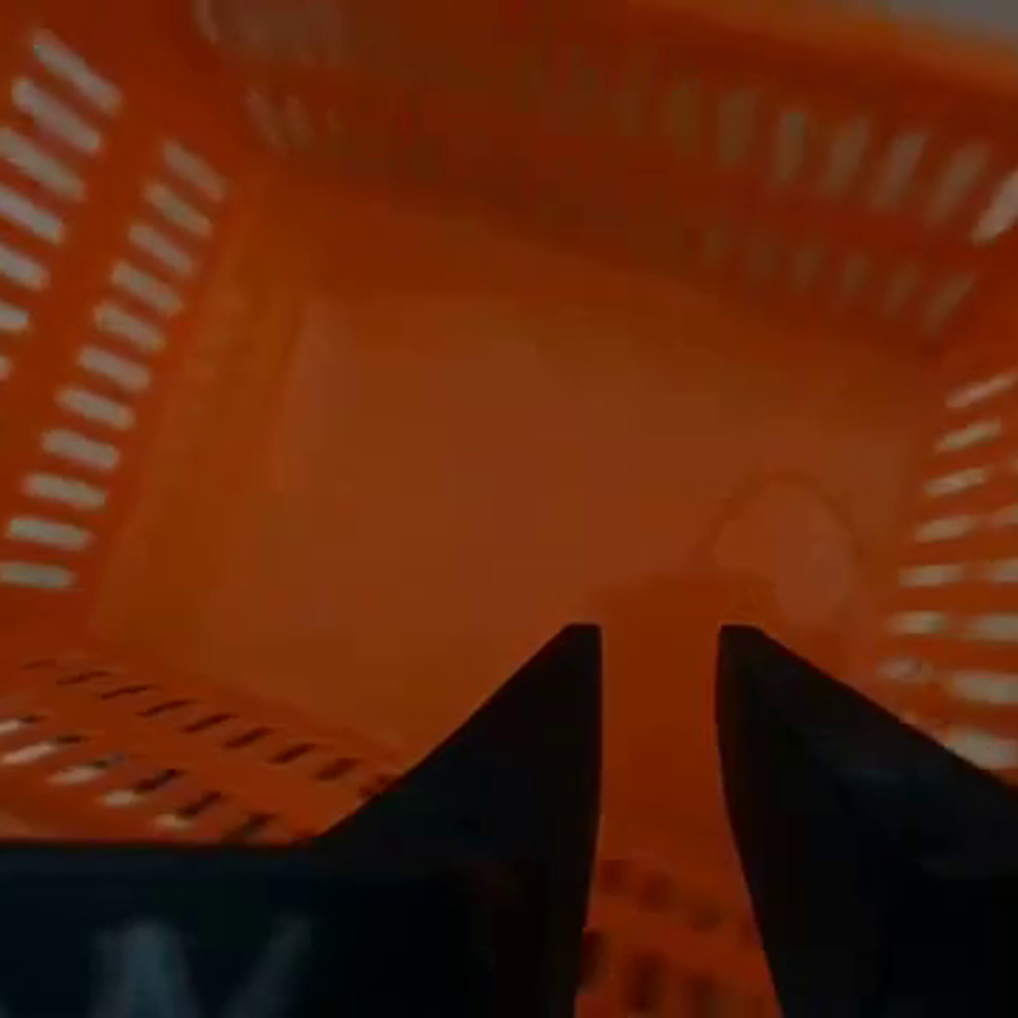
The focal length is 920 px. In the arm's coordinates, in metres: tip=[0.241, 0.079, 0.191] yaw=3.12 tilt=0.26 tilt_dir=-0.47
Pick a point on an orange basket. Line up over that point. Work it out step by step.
Orange basket: at (371, 335)
Where the gripper would land: (755, 466)
Offset right in the picture ≈ -0.109 m
Offset up in the picture ≈ 0.034 m
Picture right, in the arm's axes = (cos(yaw), sin(yaw)) = (cos(3.12), sin(3.12)) = (-1.000, 0.022)
Picture up, in the arm's axes = (-sin(yaw), cos(yaw)) = (-0.022, -1.000)
Move = offset right · picture right + offset up · picture up = -0.109 · (-1.000, 0.022) + 0.034 · (-0.022, -1.000) = (0.108, -0.036) m
Target = tip + move = (0.241, 0.079) + (0.108, -0.036) = (0.349, 0.043) m
Length of the move = √(0.108² + (-0.036)²) = 0.114 m
Lined up before moving (within 0.02 m)? 0.114 ≥ 0.02, so no
